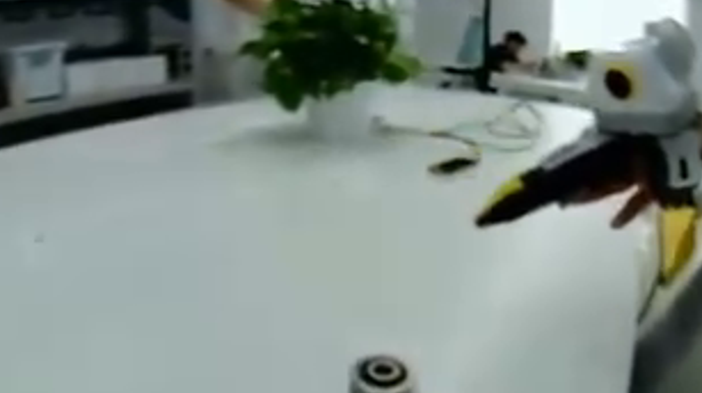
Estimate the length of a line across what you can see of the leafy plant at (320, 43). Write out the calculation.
Real span ≈ 27.2 cm
Edge pixels: (262, 59), (394, 23)
Span in the image = √((394 - 262)² + (59 - 23)²) = 137 px
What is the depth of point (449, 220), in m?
0.59
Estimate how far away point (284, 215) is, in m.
0.59
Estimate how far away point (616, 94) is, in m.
0.29
